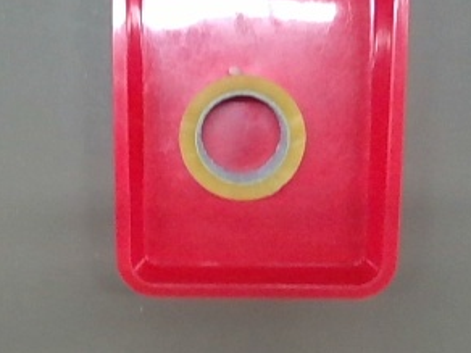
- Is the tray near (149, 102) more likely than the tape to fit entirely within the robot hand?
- No.
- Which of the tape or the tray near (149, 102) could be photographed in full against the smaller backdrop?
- The tape.
